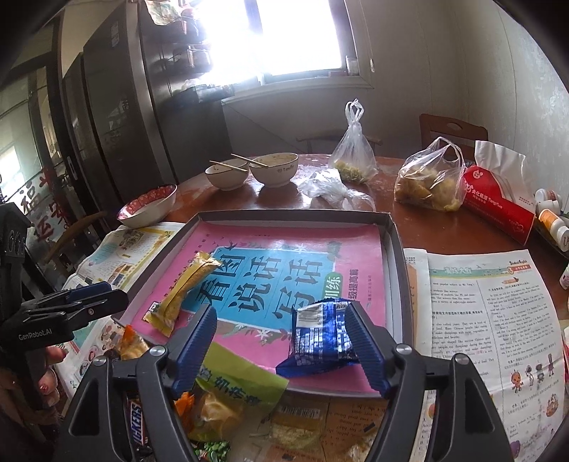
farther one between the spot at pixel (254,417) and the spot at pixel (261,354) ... the spot at pixel (261,354)
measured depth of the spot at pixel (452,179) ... 28.6 centimeters
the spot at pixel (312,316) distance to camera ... 17.4 centimeters
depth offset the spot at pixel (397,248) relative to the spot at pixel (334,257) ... -3.8 centimeters
